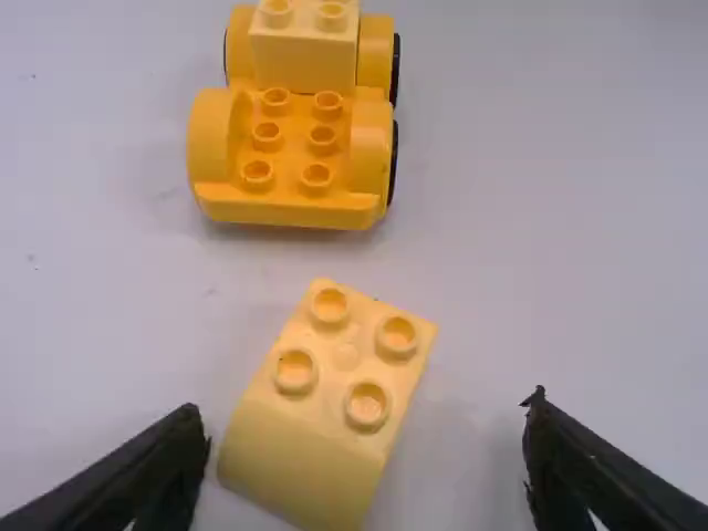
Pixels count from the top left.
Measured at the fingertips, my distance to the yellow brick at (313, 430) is 0.6 inches.
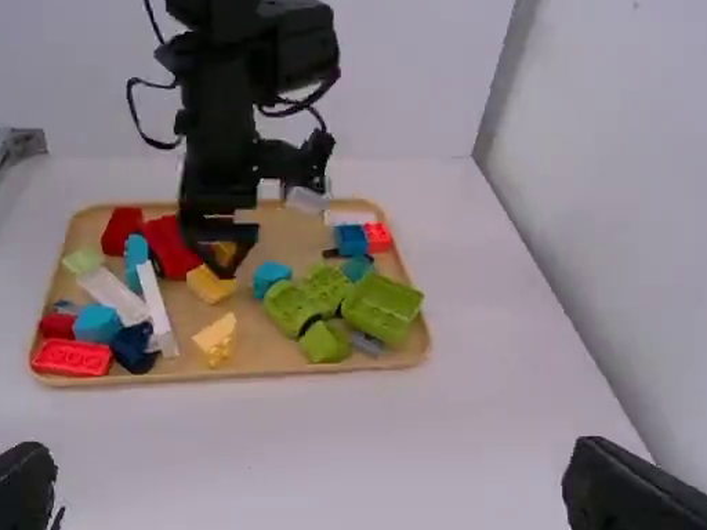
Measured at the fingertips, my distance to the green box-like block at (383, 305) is 17.6 inches.
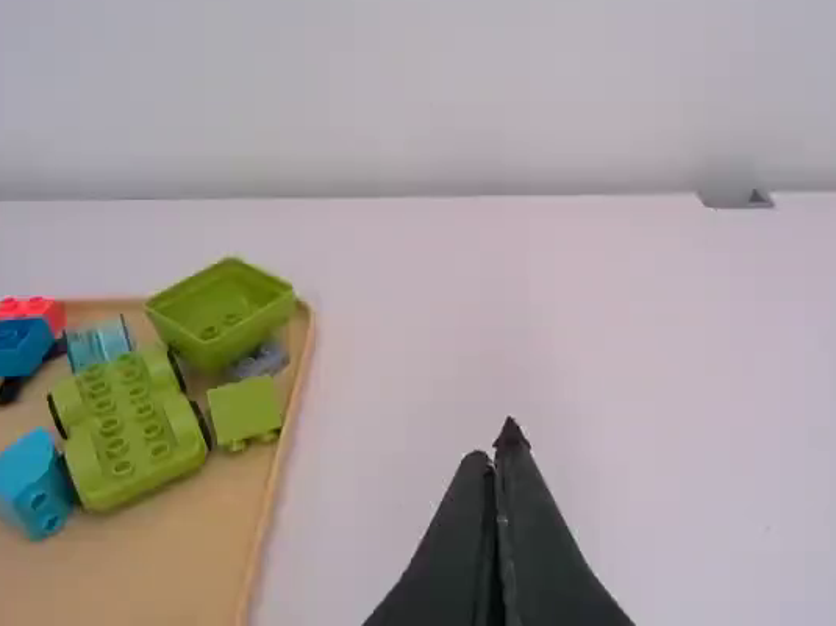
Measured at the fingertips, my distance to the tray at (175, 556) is 9.7 inches.
